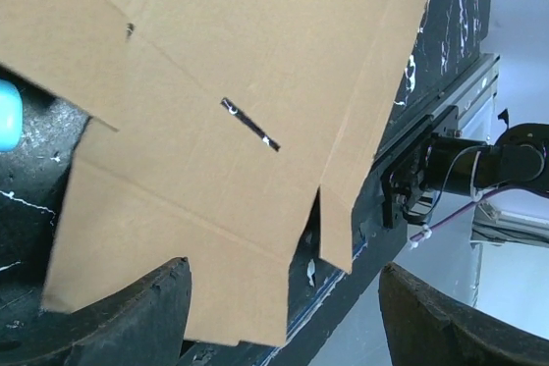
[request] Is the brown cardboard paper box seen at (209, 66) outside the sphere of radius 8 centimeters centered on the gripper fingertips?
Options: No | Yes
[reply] Yes
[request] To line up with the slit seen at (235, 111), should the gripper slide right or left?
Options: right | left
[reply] left
